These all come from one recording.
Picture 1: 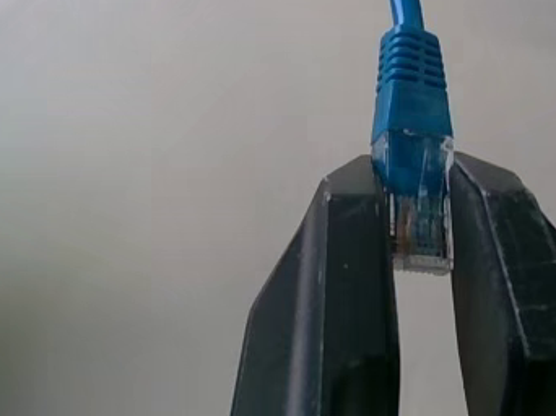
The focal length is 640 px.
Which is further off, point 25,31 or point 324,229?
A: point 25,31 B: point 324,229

A

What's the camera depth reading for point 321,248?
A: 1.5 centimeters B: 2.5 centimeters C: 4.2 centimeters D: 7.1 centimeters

D

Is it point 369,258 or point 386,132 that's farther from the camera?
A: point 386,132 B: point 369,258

A

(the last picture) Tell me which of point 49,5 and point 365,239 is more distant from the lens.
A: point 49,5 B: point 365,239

A

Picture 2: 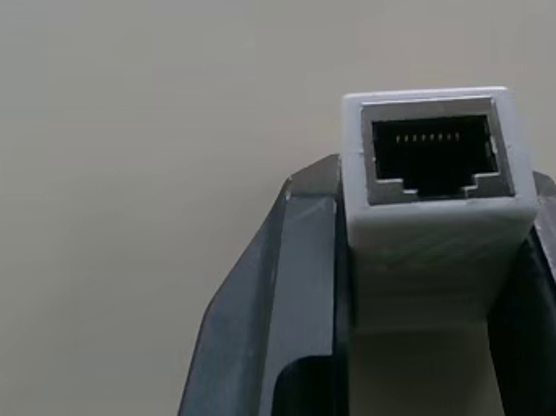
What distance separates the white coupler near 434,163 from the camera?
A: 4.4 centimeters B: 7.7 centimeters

B

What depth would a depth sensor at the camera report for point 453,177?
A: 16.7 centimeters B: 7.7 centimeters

B

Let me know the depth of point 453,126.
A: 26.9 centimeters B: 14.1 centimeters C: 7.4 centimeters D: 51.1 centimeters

C

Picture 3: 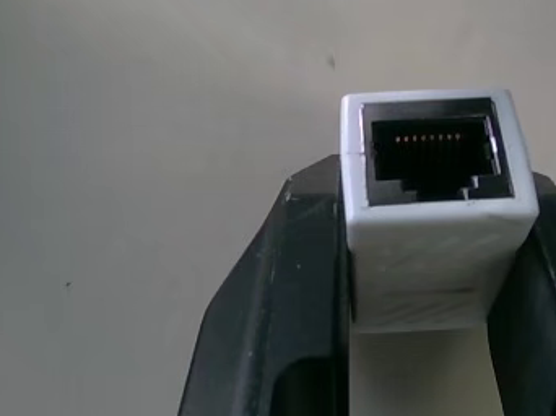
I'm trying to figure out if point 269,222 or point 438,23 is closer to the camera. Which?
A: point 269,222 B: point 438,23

A

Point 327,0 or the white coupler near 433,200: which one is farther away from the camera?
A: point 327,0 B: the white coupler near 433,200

A

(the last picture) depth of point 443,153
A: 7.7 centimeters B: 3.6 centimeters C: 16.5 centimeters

A

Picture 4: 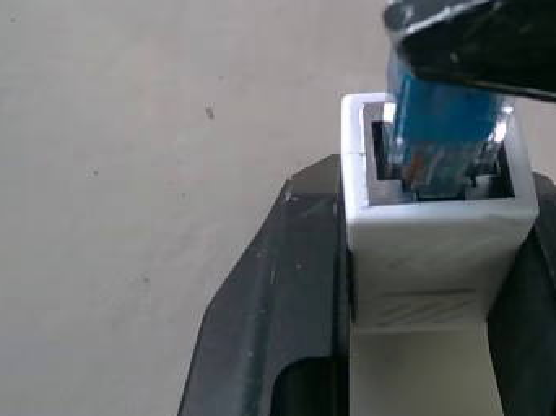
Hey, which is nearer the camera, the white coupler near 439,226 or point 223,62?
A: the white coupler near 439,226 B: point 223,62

A

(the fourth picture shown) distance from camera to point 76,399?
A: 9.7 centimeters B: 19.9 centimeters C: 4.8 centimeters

A

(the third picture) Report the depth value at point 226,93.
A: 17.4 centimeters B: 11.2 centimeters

B

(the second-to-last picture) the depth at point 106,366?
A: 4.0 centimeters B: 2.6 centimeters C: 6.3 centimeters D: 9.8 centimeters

D

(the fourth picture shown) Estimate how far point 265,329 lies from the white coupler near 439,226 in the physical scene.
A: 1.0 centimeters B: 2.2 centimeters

B

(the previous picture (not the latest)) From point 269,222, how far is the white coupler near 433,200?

1.9 centimeters

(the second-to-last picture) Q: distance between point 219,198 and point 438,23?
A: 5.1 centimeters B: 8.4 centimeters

A

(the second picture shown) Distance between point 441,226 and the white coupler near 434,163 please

1.1 centimeters

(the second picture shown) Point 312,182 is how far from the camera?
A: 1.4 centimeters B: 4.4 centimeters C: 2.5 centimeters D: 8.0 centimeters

D

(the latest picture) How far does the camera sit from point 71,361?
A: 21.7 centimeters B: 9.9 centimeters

B

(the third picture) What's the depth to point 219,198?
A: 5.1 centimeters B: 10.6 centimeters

B

